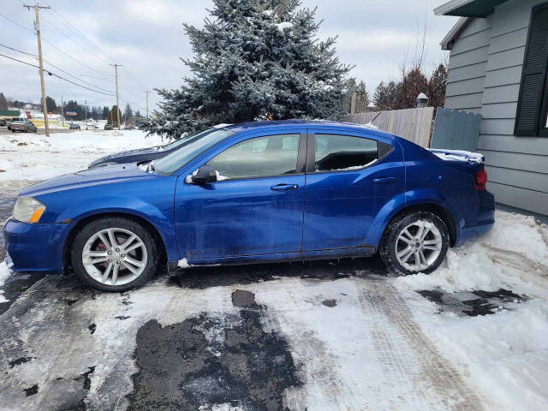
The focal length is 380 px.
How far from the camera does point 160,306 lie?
3252 mm

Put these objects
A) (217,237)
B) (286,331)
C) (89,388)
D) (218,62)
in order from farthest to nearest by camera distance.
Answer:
(218,62) → (217,237) → (286,331) → (89,388)

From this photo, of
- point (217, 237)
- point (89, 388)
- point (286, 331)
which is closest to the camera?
point (89, 388)

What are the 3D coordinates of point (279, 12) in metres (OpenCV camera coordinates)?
(0.13, -4.57, 8.98)

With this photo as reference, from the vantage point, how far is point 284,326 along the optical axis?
9.72ft

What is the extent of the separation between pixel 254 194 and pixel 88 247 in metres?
1.56

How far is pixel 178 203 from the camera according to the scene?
3.42 m

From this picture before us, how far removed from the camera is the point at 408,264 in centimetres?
396

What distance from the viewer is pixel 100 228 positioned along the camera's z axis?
11.1ft

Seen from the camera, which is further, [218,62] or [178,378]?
[218,62]

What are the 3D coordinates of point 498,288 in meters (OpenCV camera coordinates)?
(2.19, 0.81, 3.70)

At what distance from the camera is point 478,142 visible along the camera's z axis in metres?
6.95

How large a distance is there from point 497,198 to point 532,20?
2.78 m

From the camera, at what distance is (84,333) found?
2.82 meters

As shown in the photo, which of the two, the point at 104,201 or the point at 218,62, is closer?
the point at 104,201

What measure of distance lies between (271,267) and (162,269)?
1168mm

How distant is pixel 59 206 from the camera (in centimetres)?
330

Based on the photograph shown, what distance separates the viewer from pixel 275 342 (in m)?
2.76

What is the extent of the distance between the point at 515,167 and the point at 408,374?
16.4 ft

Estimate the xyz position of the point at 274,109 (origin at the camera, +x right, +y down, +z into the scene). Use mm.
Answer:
(9, -2116, 8344)

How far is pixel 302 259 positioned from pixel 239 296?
752 millimetres

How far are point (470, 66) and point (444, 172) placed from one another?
4.95m

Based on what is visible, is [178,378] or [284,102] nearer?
[178,378]
